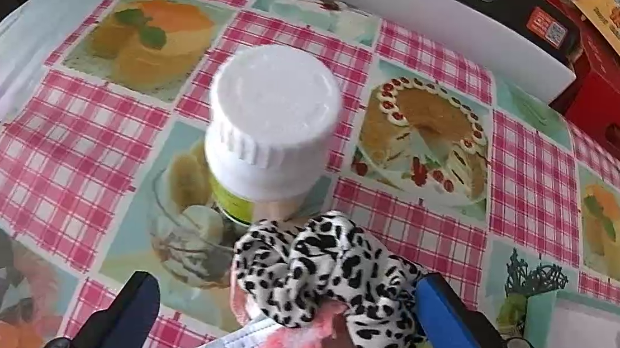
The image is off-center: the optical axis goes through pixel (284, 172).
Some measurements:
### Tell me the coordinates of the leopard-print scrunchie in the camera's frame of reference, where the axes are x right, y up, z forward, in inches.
(0.6, -1.3, 4.6)

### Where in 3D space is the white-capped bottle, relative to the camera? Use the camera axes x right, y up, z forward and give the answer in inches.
(-0.2, 0.7, 4.6)

